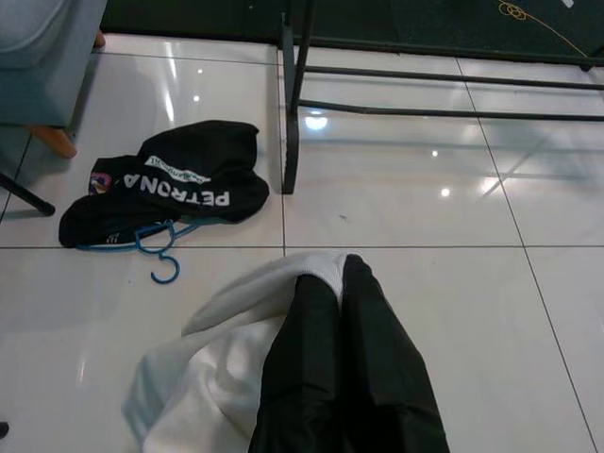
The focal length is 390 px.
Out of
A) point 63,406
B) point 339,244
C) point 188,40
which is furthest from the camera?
point 188,40

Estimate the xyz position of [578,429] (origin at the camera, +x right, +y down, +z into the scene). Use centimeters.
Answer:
(51.7, 38.5, 71.3)

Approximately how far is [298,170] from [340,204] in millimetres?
124

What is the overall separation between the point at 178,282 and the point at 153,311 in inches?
2.66

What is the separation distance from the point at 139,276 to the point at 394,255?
0.513 metres

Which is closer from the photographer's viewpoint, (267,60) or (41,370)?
(41,370)

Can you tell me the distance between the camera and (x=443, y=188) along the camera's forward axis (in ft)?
2.978

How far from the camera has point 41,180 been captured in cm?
75.9

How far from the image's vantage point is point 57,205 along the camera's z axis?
0.740m

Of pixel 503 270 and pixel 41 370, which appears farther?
pixel 503 270

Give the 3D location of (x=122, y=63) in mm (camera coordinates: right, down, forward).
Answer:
(-448, -398, 925)

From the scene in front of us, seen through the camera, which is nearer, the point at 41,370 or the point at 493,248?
the point at 41,370

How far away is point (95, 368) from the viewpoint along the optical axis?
0.631m

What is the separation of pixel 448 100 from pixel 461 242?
1.367 feet

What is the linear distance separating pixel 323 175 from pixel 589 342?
2.199 feet

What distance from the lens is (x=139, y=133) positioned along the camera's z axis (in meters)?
0.842

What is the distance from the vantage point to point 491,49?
111.4cm

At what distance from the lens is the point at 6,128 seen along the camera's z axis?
0.792 meters

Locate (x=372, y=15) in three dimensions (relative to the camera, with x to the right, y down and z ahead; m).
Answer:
(0.197, -0.614, 1.100)

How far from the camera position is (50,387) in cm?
61.0

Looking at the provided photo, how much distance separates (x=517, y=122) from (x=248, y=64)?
29.57 inches

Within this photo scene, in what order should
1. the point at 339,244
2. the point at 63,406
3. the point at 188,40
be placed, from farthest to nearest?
the point at 188,40 → the point at 339,244 → the point at 63,406

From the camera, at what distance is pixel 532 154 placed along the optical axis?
1.004 m
